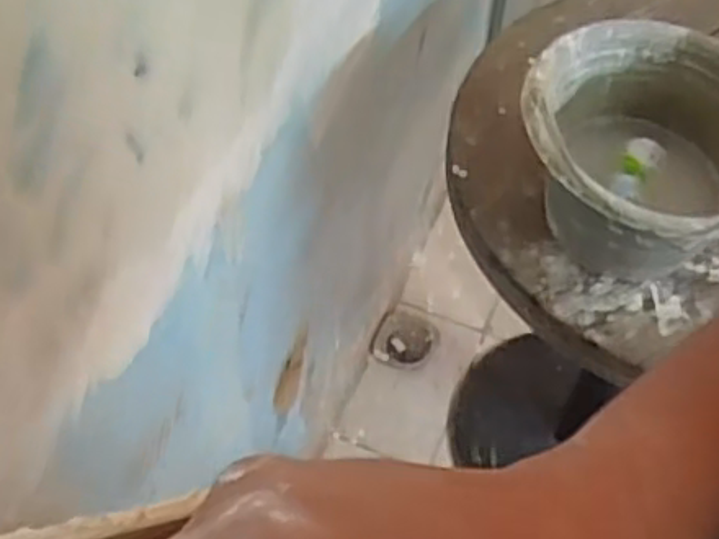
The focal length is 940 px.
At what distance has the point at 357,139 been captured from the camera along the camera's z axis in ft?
5.30

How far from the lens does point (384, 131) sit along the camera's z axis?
1.65m

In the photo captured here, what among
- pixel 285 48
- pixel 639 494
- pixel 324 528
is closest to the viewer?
pixel 324 528

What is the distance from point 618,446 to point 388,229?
5.149ft

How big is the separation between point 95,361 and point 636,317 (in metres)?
0.51

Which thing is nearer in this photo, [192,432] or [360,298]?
[192,432]

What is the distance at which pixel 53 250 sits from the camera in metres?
0.63

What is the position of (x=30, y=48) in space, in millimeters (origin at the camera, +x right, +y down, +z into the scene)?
(-183, -123, 519)

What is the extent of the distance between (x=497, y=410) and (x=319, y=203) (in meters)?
0.61

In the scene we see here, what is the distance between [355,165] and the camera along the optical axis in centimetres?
166.0

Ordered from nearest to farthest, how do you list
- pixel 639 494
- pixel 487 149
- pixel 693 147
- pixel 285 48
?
pixel 639 494
pixel 285 48
pixel 693 147
pixel 487 149

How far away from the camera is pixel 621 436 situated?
277 millimetres

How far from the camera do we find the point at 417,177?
1.80 metres

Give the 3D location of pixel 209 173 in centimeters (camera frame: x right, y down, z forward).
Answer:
(-13.3, -8.6, 83.7)

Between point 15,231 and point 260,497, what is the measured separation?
426 mm

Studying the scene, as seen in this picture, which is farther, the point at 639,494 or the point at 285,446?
the point at 285,446

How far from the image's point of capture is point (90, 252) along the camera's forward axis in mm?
678

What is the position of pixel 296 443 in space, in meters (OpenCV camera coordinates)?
(-0.095, 0.262, 1.437)

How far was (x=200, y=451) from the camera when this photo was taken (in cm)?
107.6

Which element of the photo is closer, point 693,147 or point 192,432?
point 693,147

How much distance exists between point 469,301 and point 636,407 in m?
1.53

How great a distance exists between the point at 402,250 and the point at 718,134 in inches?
39.79

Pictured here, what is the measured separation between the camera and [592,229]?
0.88 m
